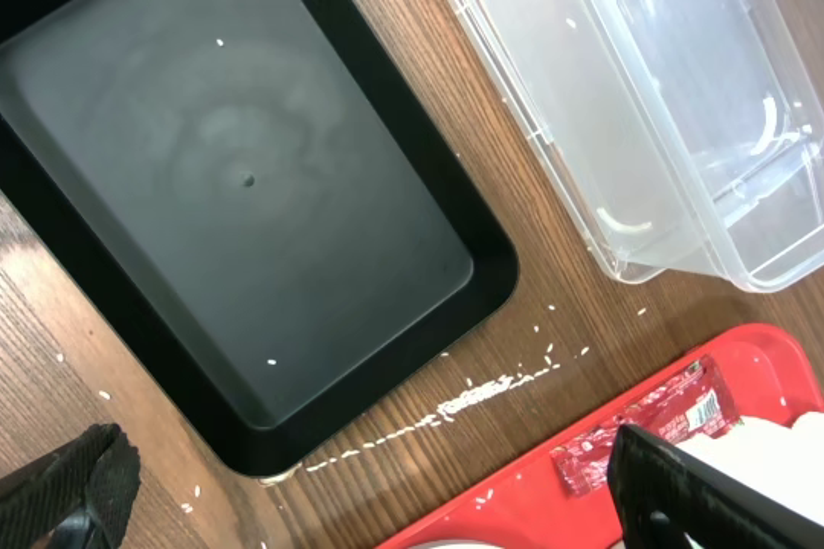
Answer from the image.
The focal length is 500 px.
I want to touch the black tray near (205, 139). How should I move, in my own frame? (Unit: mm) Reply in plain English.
In gripper coordinates, the offset from the fingertips to the black tray is 94 millimetres to the left, 19 millimetres up and 209 millimetres forward.
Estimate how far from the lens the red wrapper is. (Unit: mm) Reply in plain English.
Measured from the camera, the red wrapper is 331 millimetres away.
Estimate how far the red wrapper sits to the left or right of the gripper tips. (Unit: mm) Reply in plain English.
To line the gripper up with the red wrapper, it needs to move 211 millimetres to the right.
